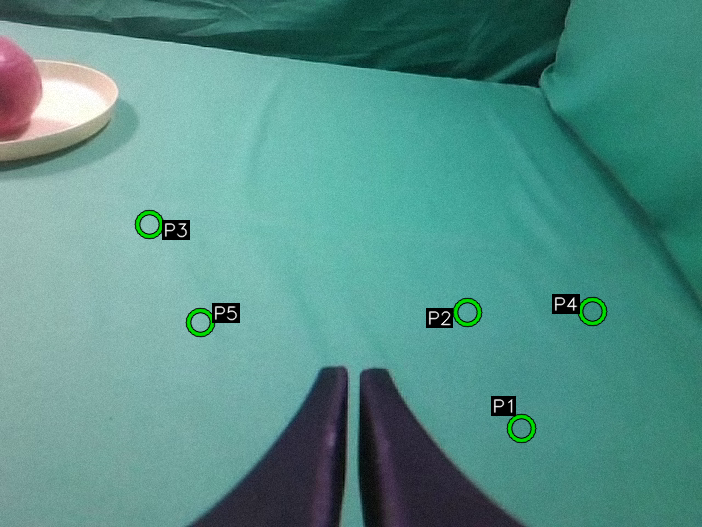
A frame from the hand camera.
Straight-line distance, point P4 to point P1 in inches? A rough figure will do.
The estimated distance from point P1 to point P4 is 4 inches.
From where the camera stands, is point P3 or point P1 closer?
Point P3 and point P1 differ in depth, and the closer of them is point P1.
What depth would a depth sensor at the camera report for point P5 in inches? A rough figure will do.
The range from the camera to point P5 is 12 inches.
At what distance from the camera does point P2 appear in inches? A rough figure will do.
Measured from the camera, point P2 is 13 inches away.
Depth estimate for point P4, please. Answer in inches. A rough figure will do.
The depth at point P4 is 14 inches.
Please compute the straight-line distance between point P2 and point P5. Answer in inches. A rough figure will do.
A string stretched from point P2 to point P5 would measure 6 inches.
